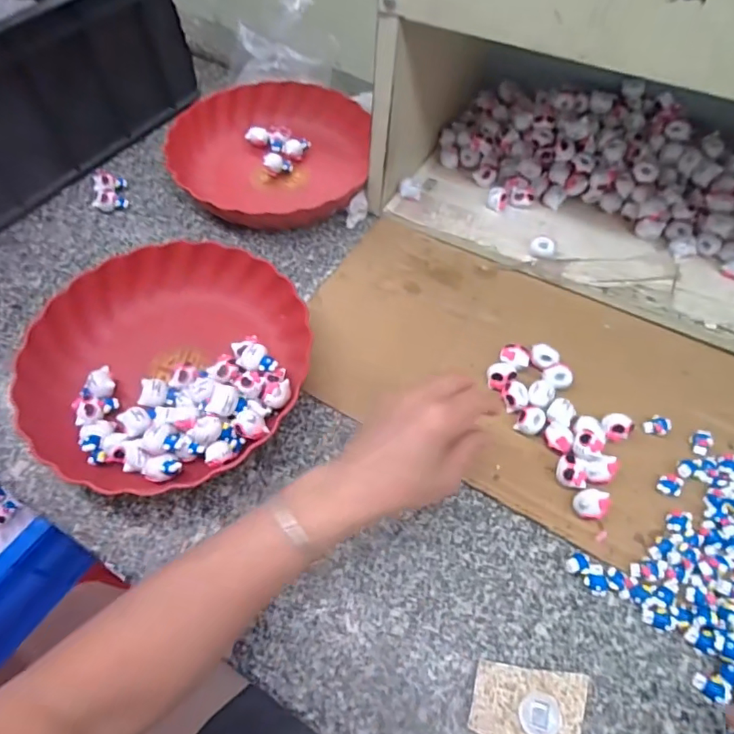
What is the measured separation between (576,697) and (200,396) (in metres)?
0.353

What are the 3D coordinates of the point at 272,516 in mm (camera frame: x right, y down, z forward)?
(-57, 90, 305)

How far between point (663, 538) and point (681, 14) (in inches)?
14.49

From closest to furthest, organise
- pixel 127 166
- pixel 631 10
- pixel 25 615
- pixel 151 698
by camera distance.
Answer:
1. pixel 151 698
2. pixel 631 10
3. pixel 25 615
4. pixel 127 166

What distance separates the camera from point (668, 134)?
575mm

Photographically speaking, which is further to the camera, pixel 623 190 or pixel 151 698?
pixel 623 190

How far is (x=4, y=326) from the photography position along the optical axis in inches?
19.78

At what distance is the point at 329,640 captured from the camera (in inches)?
14.31

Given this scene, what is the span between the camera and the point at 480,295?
0.526 metres

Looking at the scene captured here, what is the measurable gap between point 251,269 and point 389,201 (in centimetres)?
18.9

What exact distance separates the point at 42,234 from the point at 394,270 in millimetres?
397

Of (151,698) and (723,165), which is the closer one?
(151,698)

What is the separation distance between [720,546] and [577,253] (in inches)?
12.17

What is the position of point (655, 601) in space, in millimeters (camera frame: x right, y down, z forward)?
(210, 171, 366)

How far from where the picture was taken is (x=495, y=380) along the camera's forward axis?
45.4 cm

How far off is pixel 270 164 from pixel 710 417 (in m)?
0.539

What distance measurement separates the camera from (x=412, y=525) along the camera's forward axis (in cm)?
40.6

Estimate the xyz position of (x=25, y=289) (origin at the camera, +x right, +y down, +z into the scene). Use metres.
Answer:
(-0.355, -0.080, 0.522)

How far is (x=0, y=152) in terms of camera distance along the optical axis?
1.765ft

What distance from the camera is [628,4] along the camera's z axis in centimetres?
33.3

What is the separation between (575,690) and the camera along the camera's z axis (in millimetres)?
342

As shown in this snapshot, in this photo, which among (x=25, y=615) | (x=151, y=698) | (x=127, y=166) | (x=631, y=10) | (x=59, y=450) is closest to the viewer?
(x=151, y=698)

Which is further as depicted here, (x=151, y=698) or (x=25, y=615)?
(x=25, y=615)
